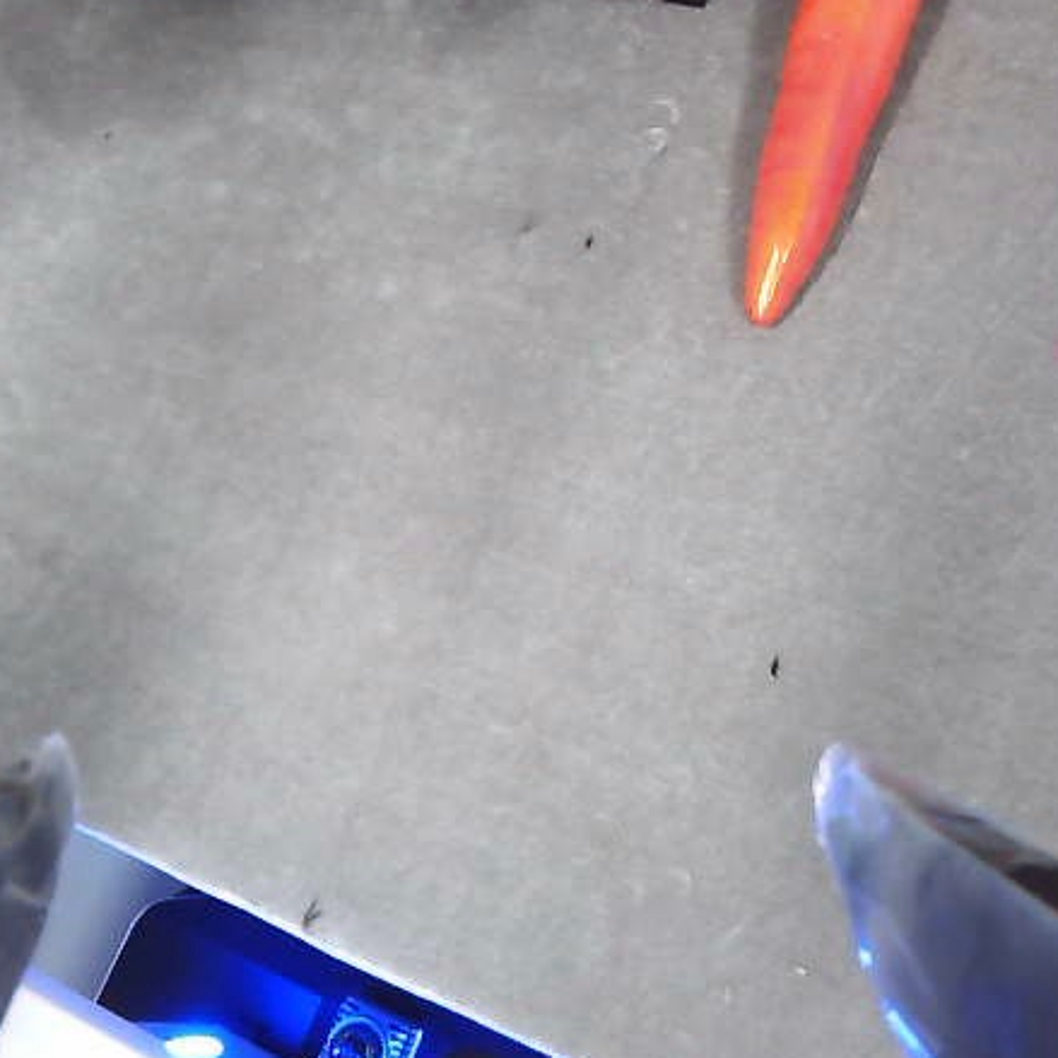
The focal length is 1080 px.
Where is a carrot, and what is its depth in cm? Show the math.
Location: (847, 34)
Edges: (769, 132), (857, 165)
Apparent span = √((857 − 769)² + (165 − 132)²) = 94 px
Physical span ≈ 3.0 cm
Depth = focal length × physical span ÷ apparent span = 1080 × 3.0 ÷ 94 = 34.5 cm
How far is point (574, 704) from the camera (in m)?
0.341
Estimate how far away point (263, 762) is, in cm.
36.0
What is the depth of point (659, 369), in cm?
36.5
